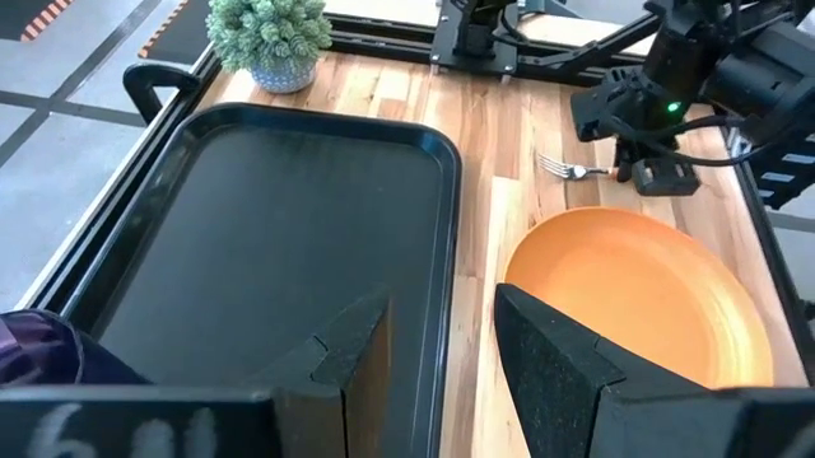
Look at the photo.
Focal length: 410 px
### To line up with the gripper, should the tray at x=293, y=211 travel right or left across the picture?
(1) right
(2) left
1

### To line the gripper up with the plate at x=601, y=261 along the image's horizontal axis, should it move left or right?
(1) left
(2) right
2

